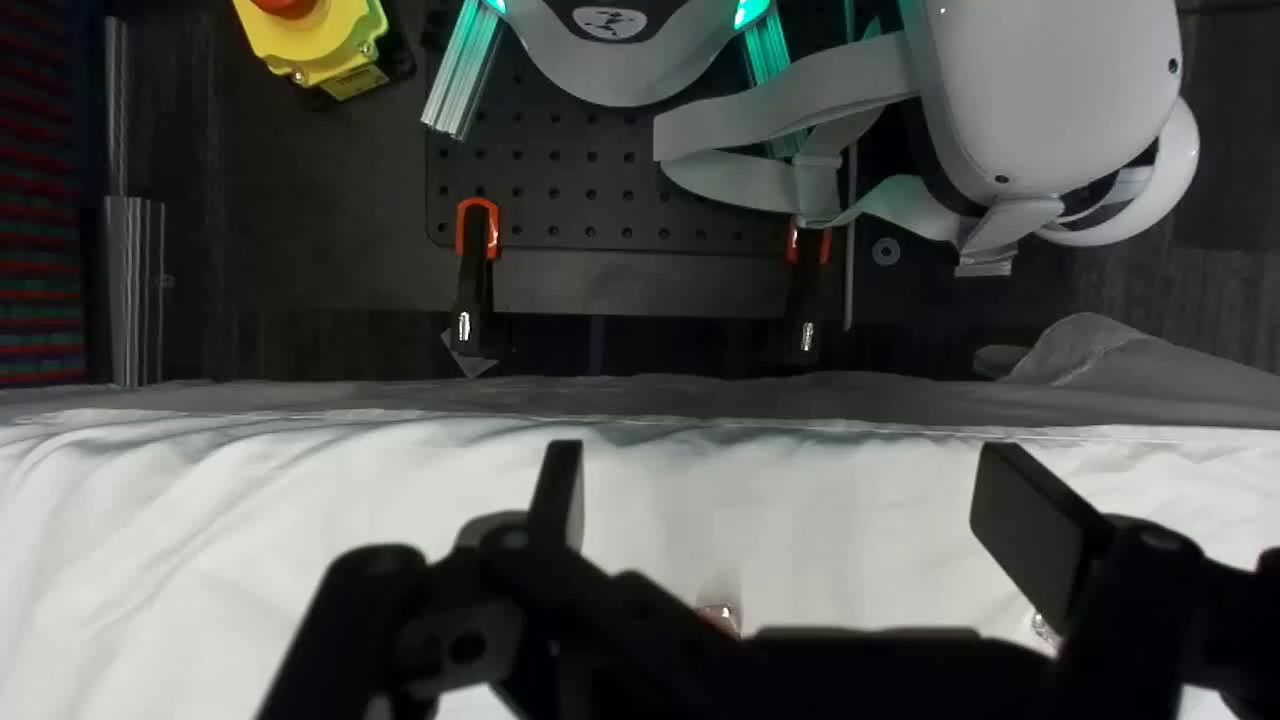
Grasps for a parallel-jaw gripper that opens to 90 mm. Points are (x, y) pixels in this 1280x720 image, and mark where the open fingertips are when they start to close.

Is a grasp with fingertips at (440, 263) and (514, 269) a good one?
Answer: Yes

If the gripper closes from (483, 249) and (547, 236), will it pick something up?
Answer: No

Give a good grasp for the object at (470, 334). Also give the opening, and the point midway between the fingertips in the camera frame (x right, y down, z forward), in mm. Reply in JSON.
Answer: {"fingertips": [[450, 278], [504, 278]], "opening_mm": 38, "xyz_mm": [-116, -59, 512]}

